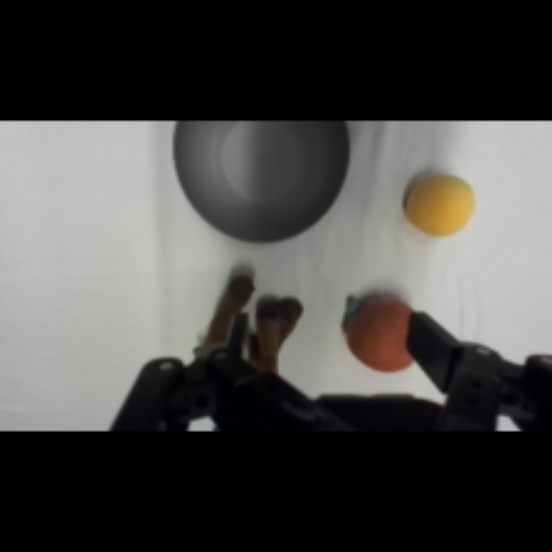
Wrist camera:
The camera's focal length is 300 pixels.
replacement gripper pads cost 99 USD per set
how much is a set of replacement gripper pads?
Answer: 99 USD
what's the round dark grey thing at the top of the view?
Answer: a bowl
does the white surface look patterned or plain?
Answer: plain, with faint creases
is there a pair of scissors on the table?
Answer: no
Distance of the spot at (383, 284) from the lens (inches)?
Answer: roughly 15.9 inches
